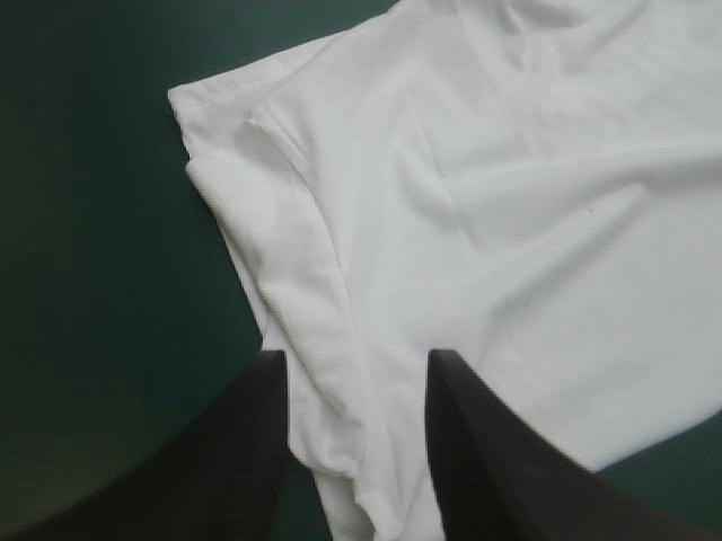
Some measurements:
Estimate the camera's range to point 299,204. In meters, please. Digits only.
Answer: 0.342
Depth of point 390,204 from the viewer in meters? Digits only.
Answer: 0.348
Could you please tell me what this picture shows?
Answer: It shows a piece of white fabric, loosely folded and wrinkled, lying on a dark green surface with two dark gripper fingers in front of it.
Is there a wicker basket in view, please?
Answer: No, there is no wicker basket in view.
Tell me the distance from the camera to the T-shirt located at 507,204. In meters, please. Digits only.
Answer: 0.354
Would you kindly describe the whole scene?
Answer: A crumpled white fabric item is spread across a dark greenish surface, reaching past the top, right and bottom edges of the view. Its left side has several uneven folds and layers. Two dark gripper fingers reach in from the bottom of the picture.
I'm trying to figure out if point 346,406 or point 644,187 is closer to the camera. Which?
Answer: point 346,406
